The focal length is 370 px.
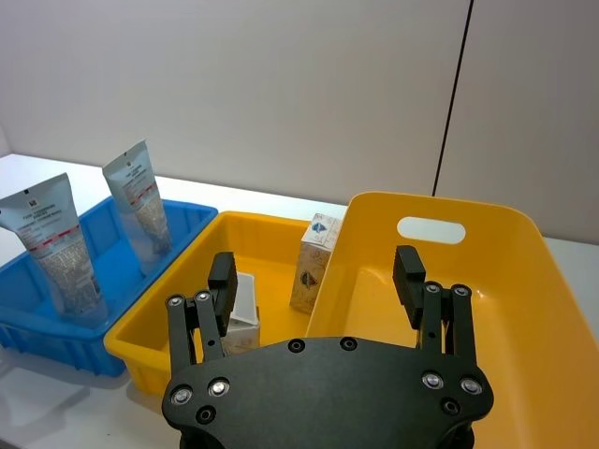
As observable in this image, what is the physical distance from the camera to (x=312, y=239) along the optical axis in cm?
38.5

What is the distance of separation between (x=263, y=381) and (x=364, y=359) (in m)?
0.031

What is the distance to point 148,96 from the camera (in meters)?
0.648

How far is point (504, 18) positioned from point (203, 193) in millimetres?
536

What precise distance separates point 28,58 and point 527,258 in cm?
86.4

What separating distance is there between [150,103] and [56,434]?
1.723 ft

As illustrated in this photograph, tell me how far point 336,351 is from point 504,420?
0.977 ft

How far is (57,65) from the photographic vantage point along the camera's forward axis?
26.02 inches

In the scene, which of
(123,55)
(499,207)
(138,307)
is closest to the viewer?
(138,307)

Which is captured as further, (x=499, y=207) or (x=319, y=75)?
(x=319, y=75)

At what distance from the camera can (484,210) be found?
1.387ft

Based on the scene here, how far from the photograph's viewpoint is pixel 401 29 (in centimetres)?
48.1

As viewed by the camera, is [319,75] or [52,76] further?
[52,76]

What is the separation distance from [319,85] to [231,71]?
143 mm

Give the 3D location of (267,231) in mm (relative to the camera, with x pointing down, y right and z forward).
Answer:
(11, -45, 485)

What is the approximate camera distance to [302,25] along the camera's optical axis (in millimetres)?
510

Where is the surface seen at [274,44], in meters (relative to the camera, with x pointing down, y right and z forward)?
(-0.262, -0.039, 0.535)

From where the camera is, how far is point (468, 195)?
0.595m

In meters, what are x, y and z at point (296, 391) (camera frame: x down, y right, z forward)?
(0.048, -0.001, 0.104)

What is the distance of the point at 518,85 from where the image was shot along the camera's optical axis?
1.604 feet

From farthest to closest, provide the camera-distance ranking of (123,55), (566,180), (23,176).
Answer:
(23,176), (123,55), (566,180)

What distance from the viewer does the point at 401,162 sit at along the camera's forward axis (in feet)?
1.972

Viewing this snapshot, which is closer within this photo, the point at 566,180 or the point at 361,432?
the point at 361,432
